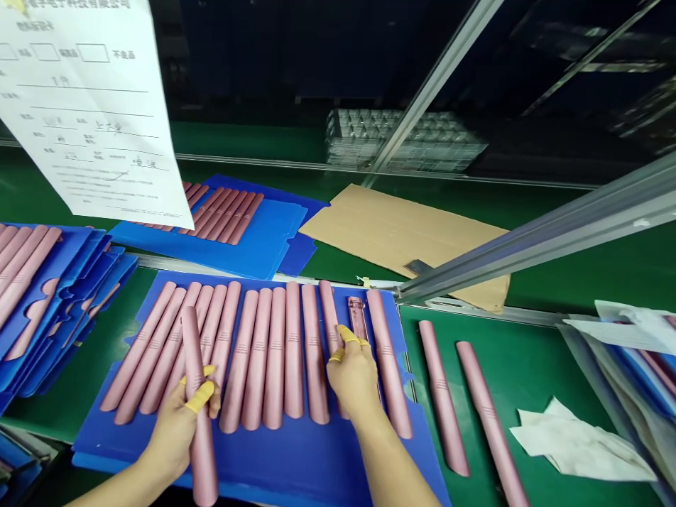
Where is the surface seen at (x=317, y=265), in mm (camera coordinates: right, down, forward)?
(-49, 42, 598)

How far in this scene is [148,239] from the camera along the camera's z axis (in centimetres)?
48.0

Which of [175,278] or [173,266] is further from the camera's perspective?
[173,266]

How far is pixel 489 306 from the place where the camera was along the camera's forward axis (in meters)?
0.683

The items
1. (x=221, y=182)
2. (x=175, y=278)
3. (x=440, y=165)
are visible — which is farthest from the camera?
(x=440, y=165)

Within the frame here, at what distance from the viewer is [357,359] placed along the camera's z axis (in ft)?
1.151

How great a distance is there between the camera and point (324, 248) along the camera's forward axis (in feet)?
2.091

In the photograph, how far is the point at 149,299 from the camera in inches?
13.92

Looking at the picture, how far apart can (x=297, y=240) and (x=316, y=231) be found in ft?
0.231

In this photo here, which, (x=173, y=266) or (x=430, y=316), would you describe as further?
(x=430, y=316)

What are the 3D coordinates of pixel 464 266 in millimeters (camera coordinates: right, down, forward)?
(176, 26, 447)

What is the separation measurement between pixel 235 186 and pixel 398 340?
69.2cm

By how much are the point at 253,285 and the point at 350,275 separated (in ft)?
0.832

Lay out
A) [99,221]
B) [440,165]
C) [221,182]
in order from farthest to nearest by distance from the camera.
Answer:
[440,165] → [221,182] → [99,221]

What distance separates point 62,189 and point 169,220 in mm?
117

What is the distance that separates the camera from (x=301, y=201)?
0.727 meters

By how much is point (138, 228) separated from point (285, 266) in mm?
452

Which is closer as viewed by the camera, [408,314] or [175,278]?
[175,278]

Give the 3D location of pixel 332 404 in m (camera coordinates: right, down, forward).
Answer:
(-0.010, 0.305, 0.377)

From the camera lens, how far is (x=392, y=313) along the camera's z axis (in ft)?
1.651

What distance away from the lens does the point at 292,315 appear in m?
0.432

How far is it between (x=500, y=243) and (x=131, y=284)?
663 mm

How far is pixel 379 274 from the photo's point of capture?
63.6 cm
